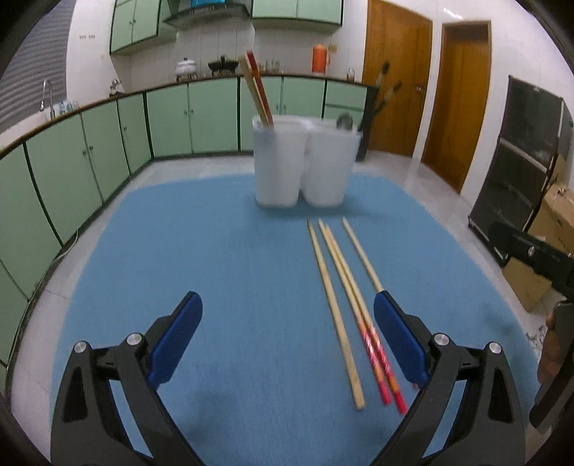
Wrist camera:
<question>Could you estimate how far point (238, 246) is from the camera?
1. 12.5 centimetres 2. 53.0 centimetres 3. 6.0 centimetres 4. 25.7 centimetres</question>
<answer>4</answer>
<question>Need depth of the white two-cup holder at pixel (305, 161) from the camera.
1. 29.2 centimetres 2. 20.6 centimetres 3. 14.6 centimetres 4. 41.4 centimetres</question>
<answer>1</answer>
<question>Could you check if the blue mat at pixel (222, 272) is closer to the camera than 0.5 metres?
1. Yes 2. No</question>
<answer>1</answer>
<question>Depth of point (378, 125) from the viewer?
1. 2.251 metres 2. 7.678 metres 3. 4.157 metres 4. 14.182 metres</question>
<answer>1</answer>
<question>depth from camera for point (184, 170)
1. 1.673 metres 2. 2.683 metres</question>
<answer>1</answer>
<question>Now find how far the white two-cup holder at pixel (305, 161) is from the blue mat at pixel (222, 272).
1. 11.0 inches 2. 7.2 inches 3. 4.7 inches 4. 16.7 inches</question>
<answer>2</answer>
